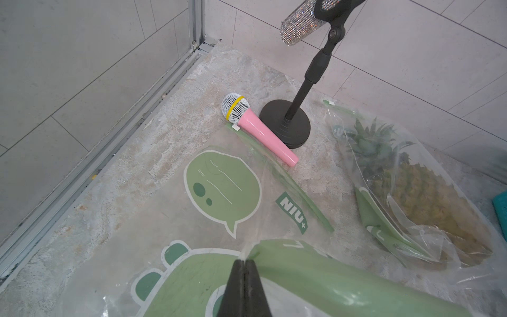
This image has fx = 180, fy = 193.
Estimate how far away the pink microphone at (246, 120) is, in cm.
32.0
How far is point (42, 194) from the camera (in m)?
0.262
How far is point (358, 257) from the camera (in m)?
0.291
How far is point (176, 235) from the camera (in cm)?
24.7
